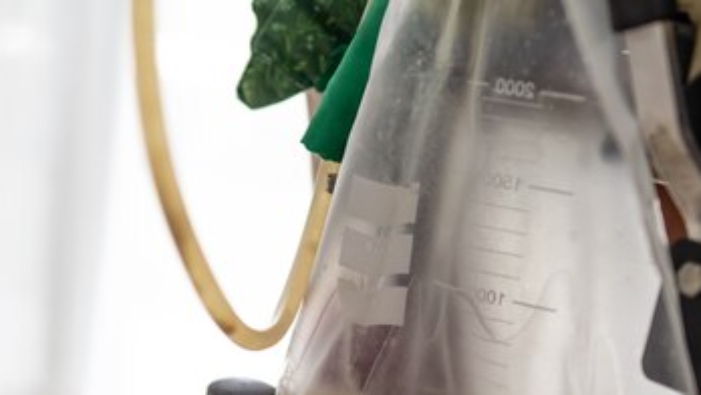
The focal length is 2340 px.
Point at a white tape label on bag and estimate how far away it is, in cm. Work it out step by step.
Pixel: (375, 252)
Endpoints: (341, 250), (409, 256)
Span in the image = √((409 − 341)² + (256 − 250)²) = 68 px
True span ≈ 3.2 cm
Distance from the camera = focal length × true span / span in the image = 2340 × 3.2 / 68 = 110.1 cm
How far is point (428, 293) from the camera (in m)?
1.075
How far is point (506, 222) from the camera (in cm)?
104.5
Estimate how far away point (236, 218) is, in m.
1.866
